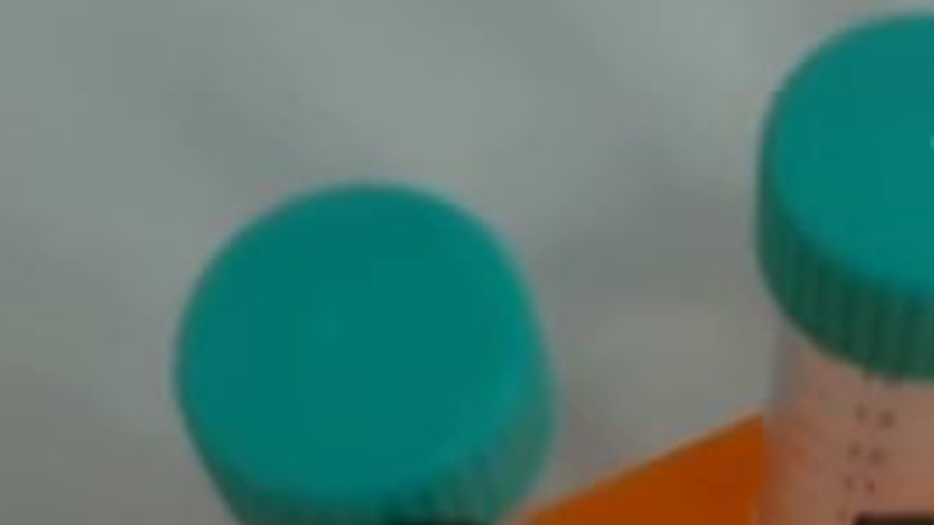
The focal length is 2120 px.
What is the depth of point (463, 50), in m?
0.273
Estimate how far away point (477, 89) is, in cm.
27.0
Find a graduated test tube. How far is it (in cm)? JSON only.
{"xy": [365, 390], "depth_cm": 11.7}
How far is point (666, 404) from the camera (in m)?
0.245
